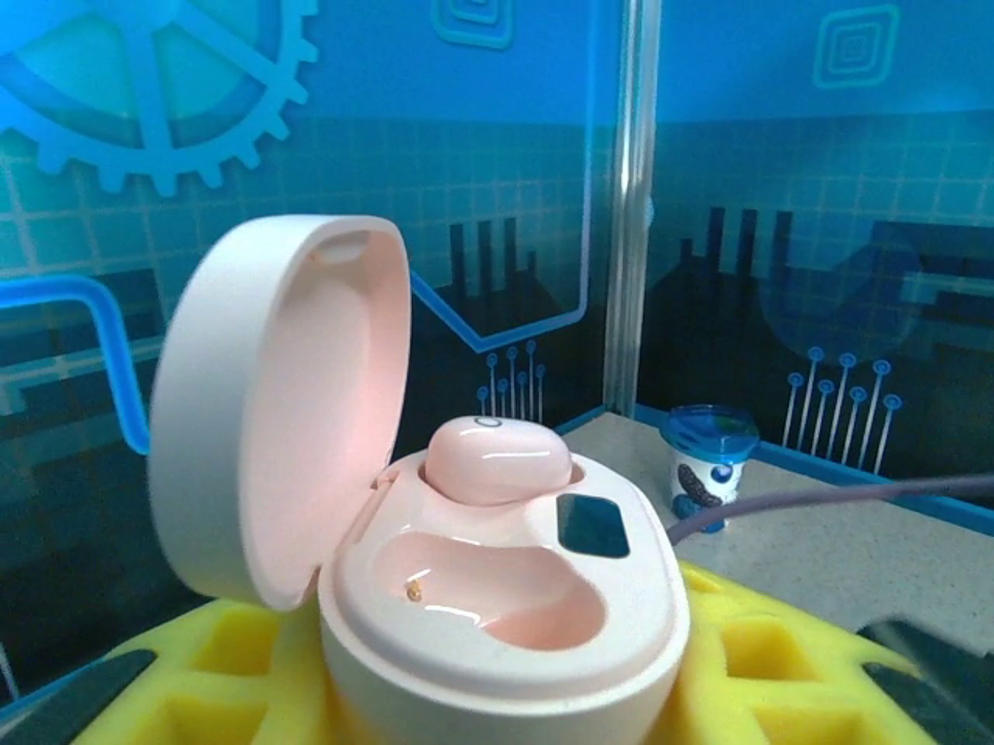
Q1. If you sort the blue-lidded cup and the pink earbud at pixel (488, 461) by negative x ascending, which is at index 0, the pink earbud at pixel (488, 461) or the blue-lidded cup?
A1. The blue-lidded cup.

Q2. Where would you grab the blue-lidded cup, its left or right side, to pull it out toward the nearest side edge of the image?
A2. Right.

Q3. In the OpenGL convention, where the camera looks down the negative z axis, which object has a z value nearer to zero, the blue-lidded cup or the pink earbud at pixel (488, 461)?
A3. The pink earbud.

